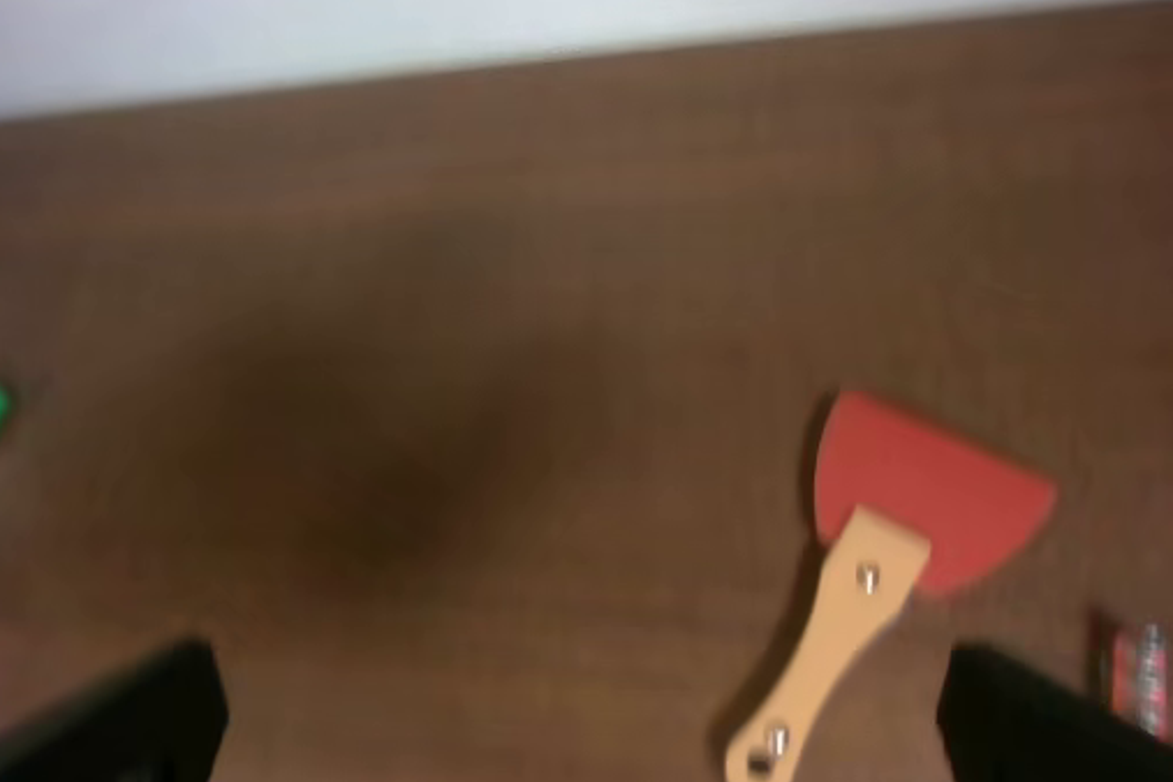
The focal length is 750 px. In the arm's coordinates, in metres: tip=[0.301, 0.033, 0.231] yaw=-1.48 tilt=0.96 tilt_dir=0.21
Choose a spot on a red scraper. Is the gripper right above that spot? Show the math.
Red scraper: at (928, 505)
Where the gripper would land: (676, 780)
Offset right in the picture ~ 0.116 m
Offset up in the picture ~ 0.106 m
Picture right, in the arm's axes = (cos(yaw), sin(yaw)) = (cos(-1.48), sin(-1.48)) = (0.091, -0.996)
Picture up, in the arm's axes = (-sin(yaw), cos(yaw)) = (0.996, 0.091)
Move = offset right * picture right + offset up * picture up = 0.116 * (0.091, -0.996) + 0.106 * (0.996, 0.091) = (0.116, -0.106) m
Goal = tip + move = (0.301, 0.033) + (0.116, -0.106) = (0.417, -0.073) m
Length of the move = sqrt(0.116**2 + (-0.106)**2) = 0.157 m
Lined up (within 0.02 m)? 0.157 >= 0.02, so no
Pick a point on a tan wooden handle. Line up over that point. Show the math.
Tan wooden handle: at (875, 561)
Where the gripper would land: (676, 780)
Offset right in the picture ~ 0.089 m
Offset up in the picture ~ 0.081 m
Picture right, in the arm's axes = (cos(yaw), sin(yaw)) = (cos(-1.48), sin(-1.48)) = (0.091, -0.996)
Picture up, in the arm's axes = (-sin(yaw), cos(yaw)) = (0.996, 0.091)
Move = offset right * picture right + offset up * picture up = 0.089 * (0.091, -0.996) + 0.081 * (0.996, 0.091) = (0.089, -0.081) m
Goal = tip + move = (0.301, 0.033) + (0.089, -0.081) = (0.390, -0.048) m
Length of the move = sqrt(0.089**2 + (-0.081)**2) = 0.120 m
Lined up before the move (within 0.02 m)? 0.120 >= 0.02, so no
